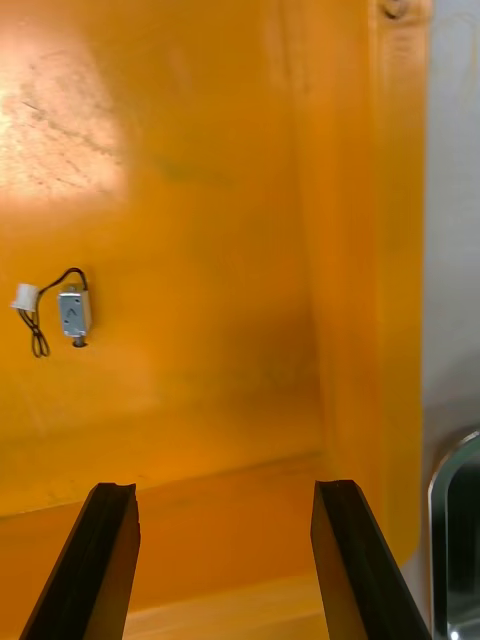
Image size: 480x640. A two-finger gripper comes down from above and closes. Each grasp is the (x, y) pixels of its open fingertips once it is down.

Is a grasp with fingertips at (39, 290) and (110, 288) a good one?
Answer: Yes

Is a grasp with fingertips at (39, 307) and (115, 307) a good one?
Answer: Yes

